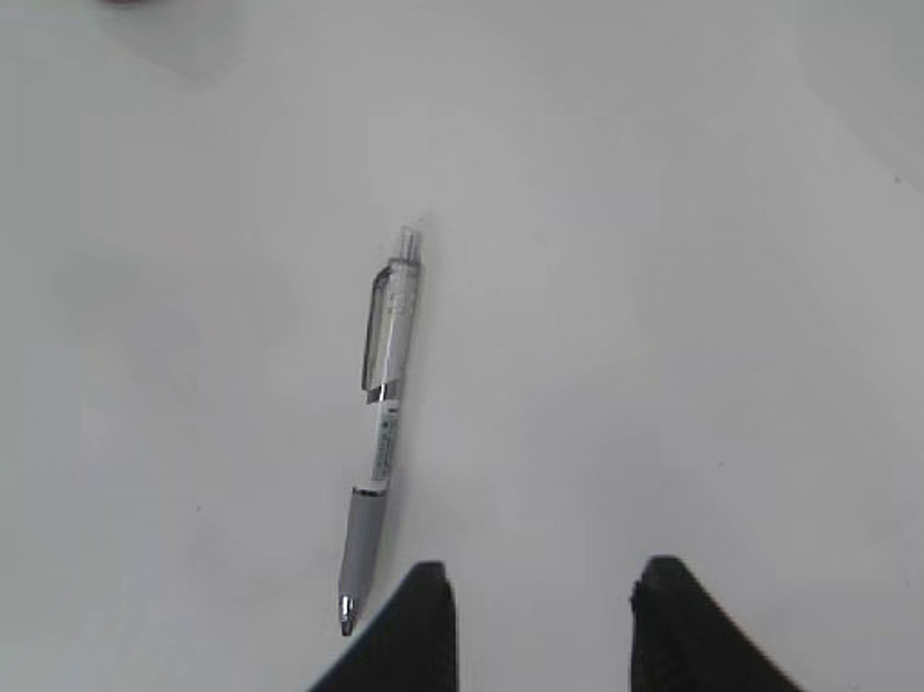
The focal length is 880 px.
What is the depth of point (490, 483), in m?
0.32
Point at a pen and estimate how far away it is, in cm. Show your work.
Location: (396, 284)
Edge pixels: (343, 634), (404, 229)
Size in pixels = sqrt((404 - 343)^2 + (634 - 229)^2) = 410 px
Real size: about 15.0 cm
Distance = focal length * real size / size in pixels = 880 * 15.0 / 410 = 32.2 cm
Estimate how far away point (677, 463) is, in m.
0.31
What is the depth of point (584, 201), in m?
0.31
